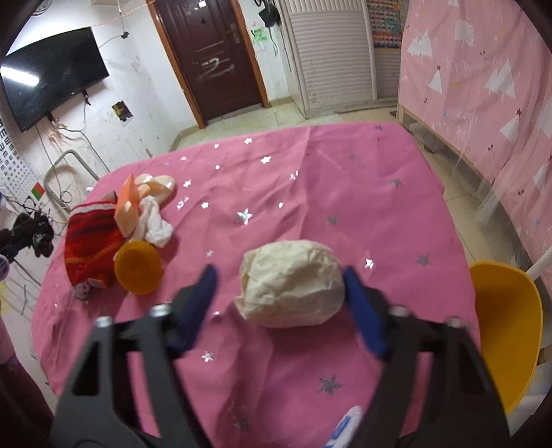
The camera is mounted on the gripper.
**Estimate depth: pixel (267, 232). In cm, please.**
Roughly 15.6 cm.

**Depth estimate for pixel (395, 283), please. In cm, please.**
Roughly 11.0 cm.

**How far do you reckon pixel (245, 321) is from pixel (395, 283) (cm)?**
Roughly 9.3 cm.

**From where this photo was taken, how far away is pixel (194, 61) (cm)?**
Roughly 176.9 cm.

**Which is the closer of the two, pixel (325, 65) or pixel (245, 321)?**
Pixel (245, 321).

**Check whether the distance from the camera to pixel (359, 313) is below 17 cm. (yes/no)**
Yes.

**Q: distance between pixel (194, 61) and pixel (190, 225) (cm)?**
Roughly 252.4 cm.

